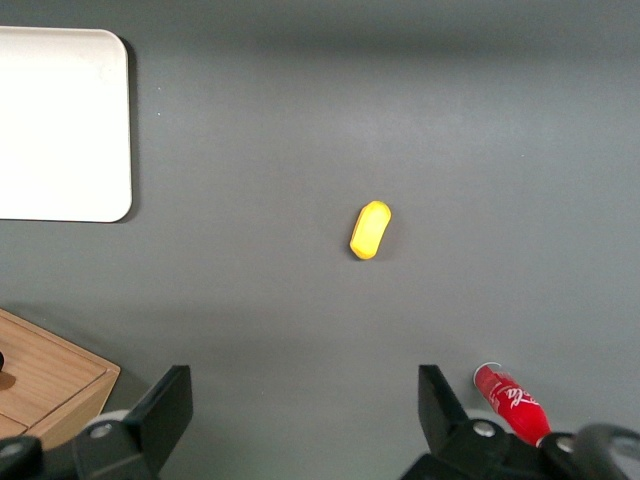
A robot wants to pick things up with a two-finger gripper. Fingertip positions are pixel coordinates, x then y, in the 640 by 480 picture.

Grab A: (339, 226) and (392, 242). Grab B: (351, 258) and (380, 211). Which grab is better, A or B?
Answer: A

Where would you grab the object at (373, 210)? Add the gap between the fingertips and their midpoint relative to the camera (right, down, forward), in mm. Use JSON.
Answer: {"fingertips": [[349, 221], [386, 236]], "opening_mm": 58, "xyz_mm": [62, -17, 556]}

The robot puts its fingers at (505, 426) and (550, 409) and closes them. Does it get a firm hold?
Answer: Yes

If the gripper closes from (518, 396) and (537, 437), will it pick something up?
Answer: Yes

